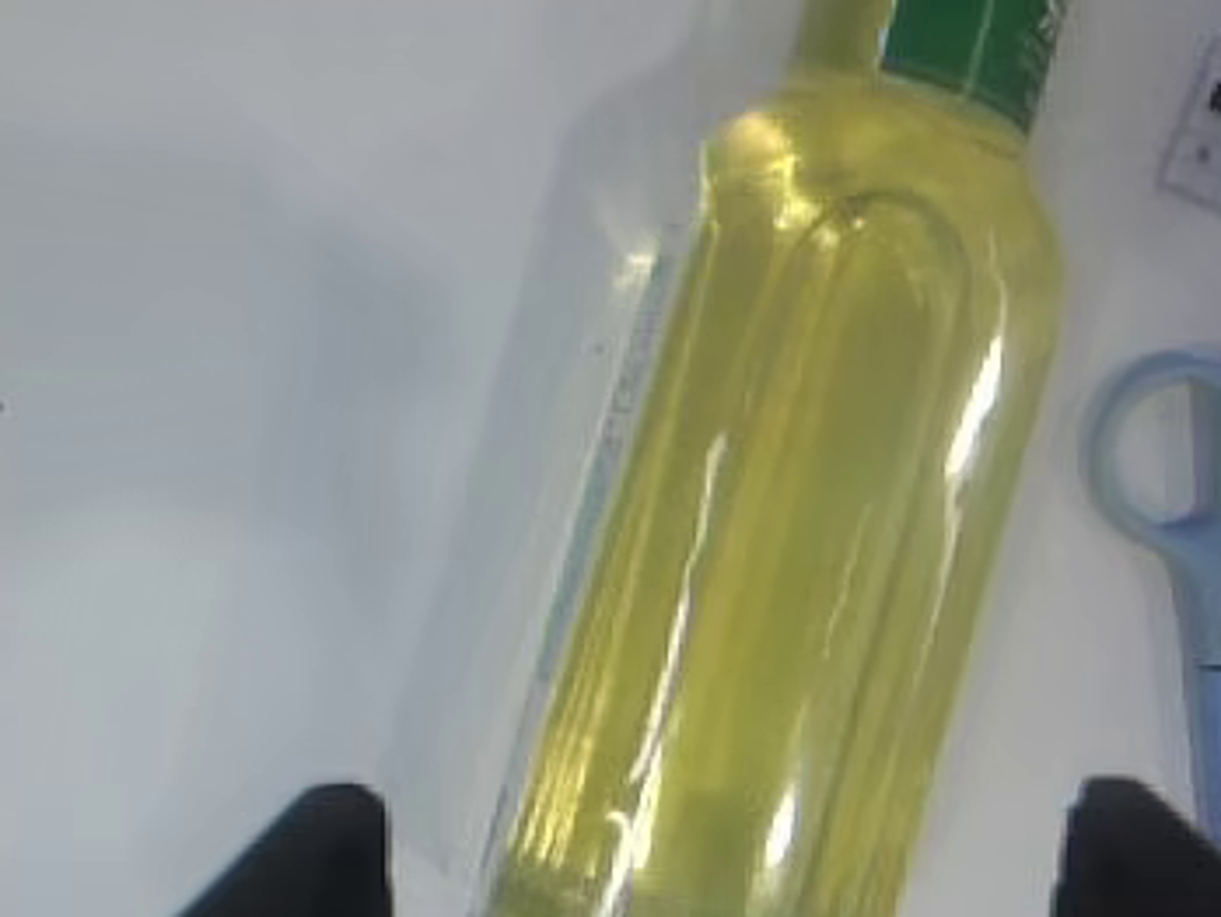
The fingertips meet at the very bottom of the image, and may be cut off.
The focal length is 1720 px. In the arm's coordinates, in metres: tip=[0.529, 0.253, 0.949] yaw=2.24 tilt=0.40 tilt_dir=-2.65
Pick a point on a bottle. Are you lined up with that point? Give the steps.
Bottle: pixel (764, 624)
Going straight down, the gripper lands at: (642, 697)
Gap right in the picture ≈ 0.017 m
Gap up in the picture ≈ 0.011 m
Picture right, in the arm's axes = (cos(yaw), sin(yaw)) = (cos(2.24), sin(2.24)) = (-0.620, 0.784)
Picture up, in the arm's axes = (-sin(yaw), cos(yaw)) = (-0.784, -0.620)
Move = gap right * picture right + gap up * picture up = 0.017 * (-0.620, 0.784) + 0.011 * (-0.784, -0.620) = (-0.019, 0.007) m
Goal = tip + move = (0.529, 0.253) + (-0.019, 0.007) = (0.510, 0.260) m
Distance to move = sqrt((-0.019)^2 + 0.007^2) = 0.02025 m
Lined up (within 0.02 m)? 0.02025 >= 0.02, so no
